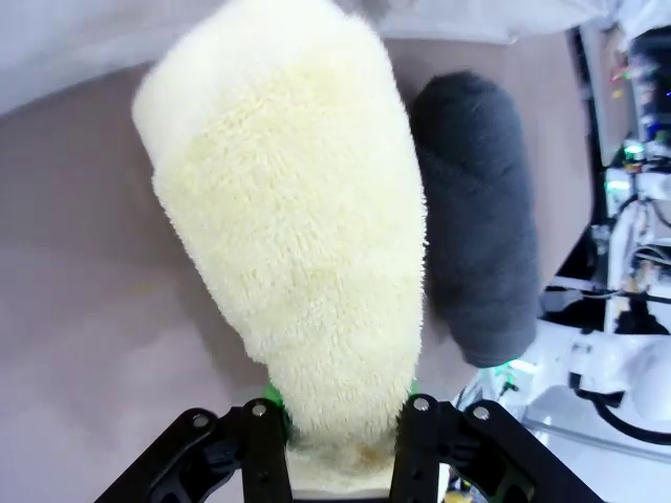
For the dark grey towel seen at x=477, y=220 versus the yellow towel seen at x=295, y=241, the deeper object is the dark grey towel.
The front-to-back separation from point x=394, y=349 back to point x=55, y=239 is 2.2 cm.
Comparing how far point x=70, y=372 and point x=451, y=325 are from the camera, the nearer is point x=70, y=372.
